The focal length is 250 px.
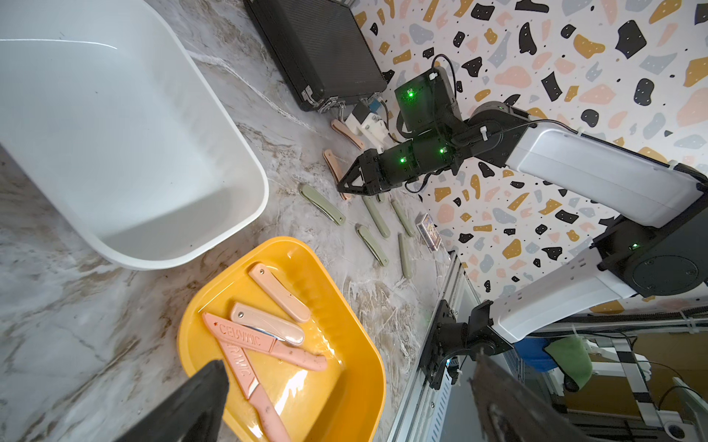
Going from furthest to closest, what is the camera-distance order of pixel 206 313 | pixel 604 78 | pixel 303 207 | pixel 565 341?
1. pixel 565 341
2. pixel 604 78
3. pixel 303 207
4. pixel 206 313

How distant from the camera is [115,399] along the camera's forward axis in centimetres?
19.8

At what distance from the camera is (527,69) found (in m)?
0.542

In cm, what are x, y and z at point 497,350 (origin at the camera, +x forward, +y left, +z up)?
(48.4, -28.8, -22.0)

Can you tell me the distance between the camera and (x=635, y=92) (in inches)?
19.11

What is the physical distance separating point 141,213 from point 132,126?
9.0 cm

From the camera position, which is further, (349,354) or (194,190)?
(349,354)

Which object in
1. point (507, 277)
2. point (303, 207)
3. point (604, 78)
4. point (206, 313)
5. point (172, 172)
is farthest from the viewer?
point (507, 277)

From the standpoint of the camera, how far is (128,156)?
0.248 meters

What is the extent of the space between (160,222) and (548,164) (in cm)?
44.6

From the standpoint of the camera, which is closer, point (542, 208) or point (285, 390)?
point (285, 390)

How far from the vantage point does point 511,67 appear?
1.815ft

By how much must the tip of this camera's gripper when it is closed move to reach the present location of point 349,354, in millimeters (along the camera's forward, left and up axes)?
(250, 0, -112)

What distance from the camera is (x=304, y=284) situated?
32.4 cm

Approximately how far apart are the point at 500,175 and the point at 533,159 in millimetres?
381

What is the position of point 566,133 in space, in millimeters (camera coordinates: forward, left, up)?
(289, -252, 106)

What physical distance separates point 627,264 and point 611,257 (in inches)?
0.83

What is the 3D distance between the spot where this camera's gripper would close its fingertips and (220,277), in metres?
0.169

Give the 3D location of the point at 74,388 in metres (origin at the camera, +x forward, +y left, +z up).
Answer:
(0.185, 0.206, -0.110)

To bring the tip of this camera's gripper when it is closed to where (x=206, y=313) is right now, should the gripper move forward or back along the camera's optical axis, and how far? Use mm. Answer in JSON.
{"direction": "forward", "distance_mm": 150}

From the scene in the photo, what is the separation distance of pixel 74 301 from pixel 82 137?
13.8 cm

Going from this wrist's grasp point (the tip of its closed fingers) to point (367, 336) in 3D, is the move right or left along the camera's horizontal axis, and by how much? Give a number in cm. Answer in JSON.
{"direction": "right", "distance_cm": 2.3}

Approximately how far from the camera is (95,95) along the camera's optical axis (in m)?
0.242

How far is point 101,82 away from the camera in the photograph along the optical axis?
248mm

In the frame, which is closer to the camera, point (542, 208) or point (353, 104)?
point (353, 104)

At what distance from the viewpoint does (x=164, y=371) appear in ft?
0.734

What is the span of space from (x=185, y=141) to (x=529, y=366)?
4.066 feet
